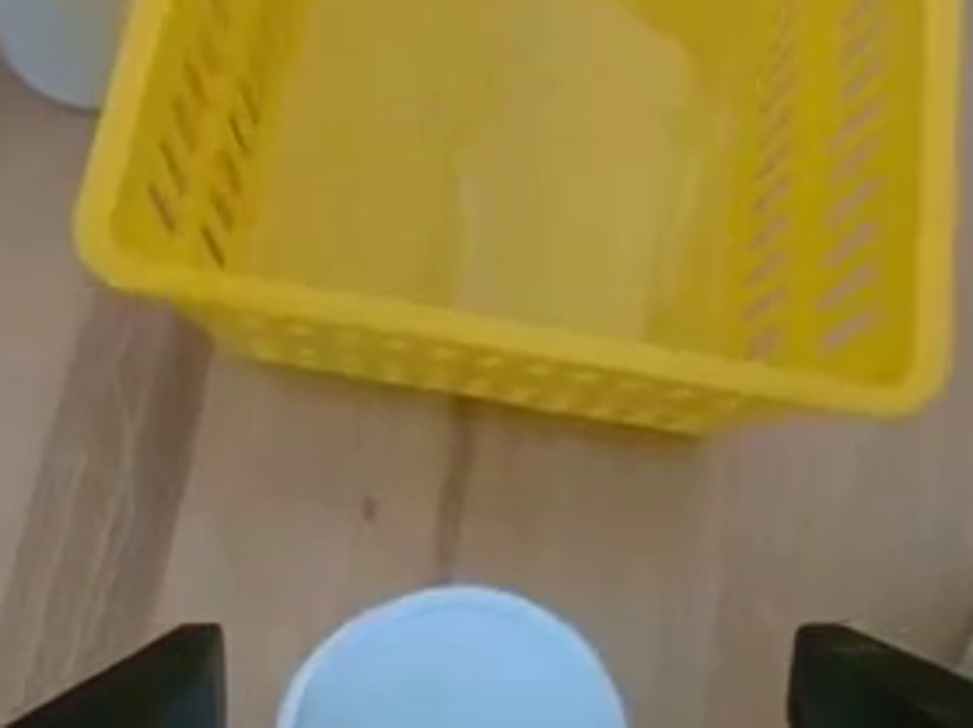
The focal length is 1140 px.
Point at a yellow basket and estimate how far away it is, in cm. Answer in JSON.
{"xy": [523, 152], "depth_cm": 21.5}
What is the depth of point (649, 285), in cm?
20.7
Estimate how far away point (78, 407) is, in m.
0.20
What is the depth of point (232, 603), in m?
0.19
